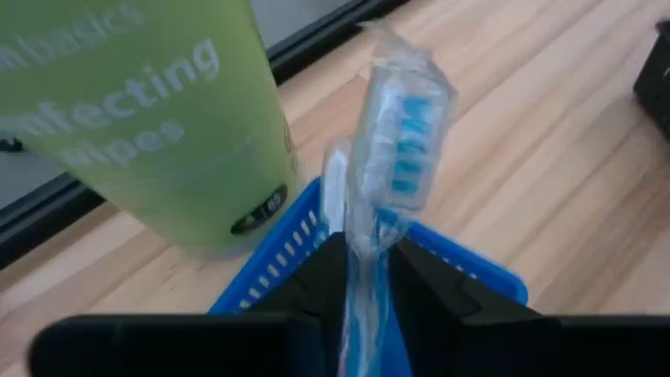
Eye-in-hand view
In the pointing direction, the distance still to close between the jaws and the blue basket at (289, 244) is 6 centimetres.
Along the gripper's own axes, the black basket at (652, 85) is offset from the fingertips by 21 centimetres right, 5 centimetres up and 15 centimetres forward.
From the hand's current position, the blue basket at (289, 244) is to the left.
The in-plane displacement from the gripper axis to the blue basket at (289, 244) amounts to 4 centimetres left and 3 centimetres down.
